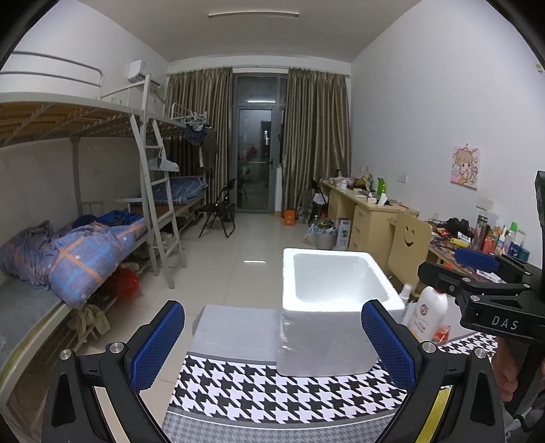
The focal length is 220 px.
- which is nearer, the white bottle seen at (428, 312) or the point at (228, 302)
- The nearer one is the white bottle seen at (428, 312).
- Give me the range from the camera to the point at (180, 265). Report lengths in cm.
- 202.4 cm.
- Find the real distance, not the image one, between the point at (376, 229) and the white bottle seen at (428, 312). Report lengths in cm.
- They're about 154.5 cm apart.
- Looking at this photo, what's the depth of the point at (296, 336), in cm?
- I'd say 25.2 cm.
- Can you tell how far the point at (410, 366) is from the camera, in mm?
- The point at (410, 366) sits about 53 mm away.
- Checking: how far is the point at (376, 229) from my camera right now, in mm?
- It's 1701 mm away.
